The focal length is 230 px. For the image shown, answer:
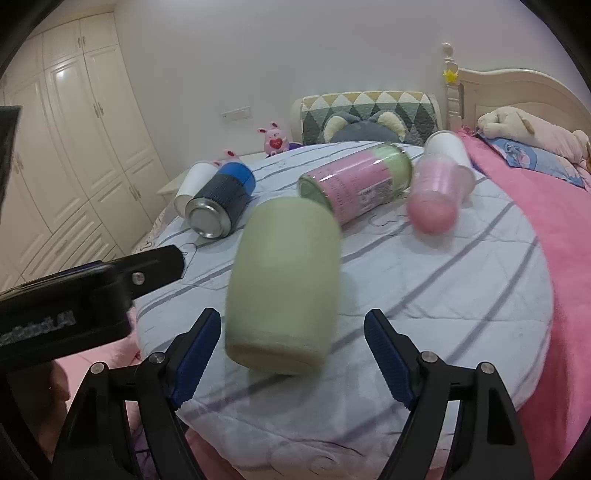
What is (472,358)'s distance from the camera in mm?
102

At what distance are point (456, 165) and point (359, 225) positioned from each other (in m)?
0.132

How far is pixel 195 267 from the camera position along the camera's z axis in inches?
9.48

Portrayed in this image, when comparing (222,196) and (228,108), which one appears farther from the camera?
(228,108)

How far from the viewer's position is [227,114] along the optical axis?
124.7 centimetres

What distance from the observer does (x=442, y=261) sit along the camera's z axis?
17.0 cm

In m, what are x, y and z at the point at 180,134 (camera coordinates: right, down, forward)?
(-0.872, -0.921, 1.450)

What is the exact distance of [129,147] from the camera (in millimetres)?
1376

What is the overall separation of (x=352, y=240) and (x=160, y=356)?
194 millimetres

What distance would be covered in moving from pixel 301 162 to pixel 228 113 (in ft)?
3.902

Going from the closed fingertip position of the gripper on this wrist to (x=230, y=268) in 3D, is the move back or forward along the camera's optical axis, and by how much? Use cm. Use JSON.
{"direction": "forward", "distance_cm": 9.8}

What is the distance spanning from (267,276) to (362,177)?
151 millimetres

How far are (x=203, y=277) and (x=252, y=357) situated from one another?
5.41 inches

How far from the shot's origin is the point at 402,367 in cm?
7.0

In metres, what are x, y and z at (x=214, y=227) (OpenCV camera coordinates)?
(-0.094, -0.031, 0.263)

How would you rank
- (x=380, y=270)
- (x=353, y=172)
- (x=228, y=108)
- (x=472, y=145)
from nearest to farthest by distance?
(x=380, y=270) → (x=353, y=172) → (x=472, y=145) → (x=228, y=108)

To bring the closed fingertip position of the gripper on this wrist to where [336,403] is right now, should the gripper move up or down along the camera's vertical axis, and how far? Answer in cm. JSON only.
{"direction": "down", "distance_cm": 5.3}

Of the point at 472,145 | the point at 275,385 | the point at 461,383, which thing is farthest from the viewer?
the point at 472,145

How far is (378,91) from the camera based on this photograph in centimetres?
86.6

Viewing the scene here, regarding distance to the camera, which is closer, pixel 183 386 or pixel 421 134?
pixel 183 386

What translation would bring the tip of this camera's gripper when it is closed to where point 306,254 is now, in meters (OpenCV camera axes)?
(0.007, -0.035, 0.003)

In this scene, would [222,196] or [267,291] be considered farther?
[222,196]

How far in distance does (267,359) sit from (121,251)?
1.933 m

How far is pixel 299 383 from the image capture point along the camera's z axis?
0.129m

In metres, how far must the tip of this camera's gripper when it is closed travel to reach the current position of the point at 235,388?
0.070

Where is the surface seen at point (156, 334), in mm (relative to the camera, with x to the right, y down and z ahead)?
(-131, 79, 181)

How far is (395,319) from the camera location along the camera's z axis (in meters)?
0.146
